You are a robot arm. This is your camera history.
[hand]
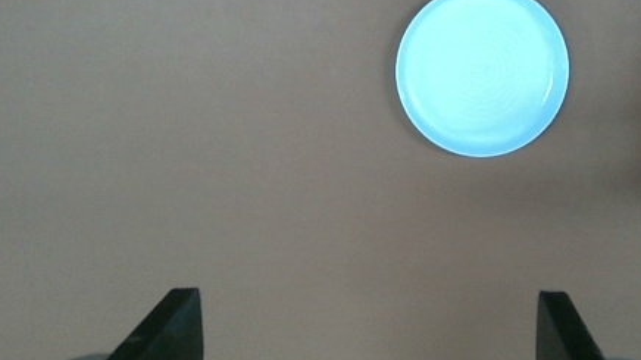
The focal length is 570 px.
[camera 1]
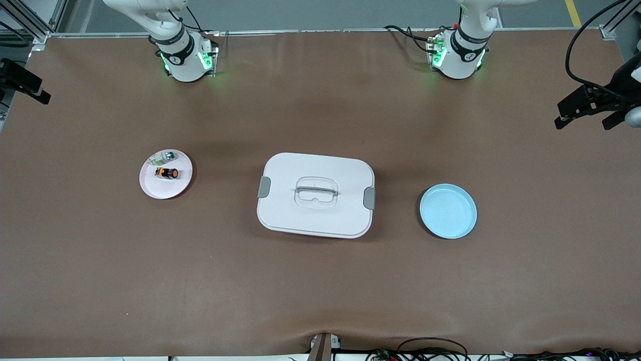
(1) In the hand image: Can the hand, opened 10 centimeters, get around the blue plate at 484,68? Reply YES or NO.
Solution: NO
